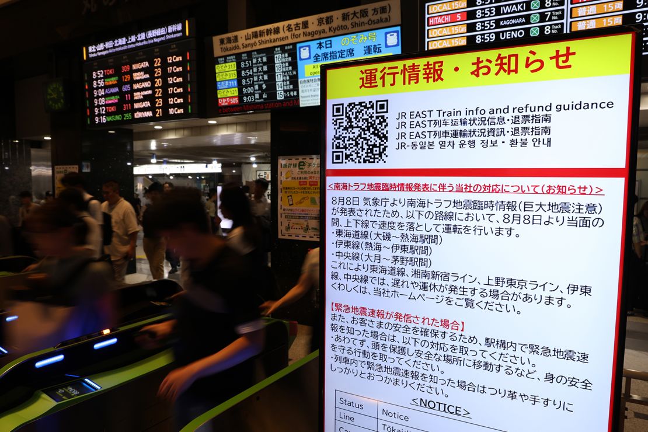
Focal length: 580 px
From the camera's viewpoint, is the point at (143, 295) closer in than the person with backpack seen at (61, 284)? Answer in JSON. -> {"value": false}
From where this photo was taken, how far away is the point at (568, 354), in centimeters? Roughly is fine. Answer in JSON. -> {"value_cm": 199}
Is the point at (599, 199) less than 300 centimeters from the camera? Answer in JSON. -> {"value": true}
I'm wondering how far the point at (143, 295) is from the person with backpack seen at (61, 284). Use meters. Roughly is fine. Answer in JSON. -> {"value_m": 1.35}
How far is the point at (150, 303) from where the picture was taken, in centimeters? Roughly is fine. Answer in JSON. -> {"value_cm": 445}
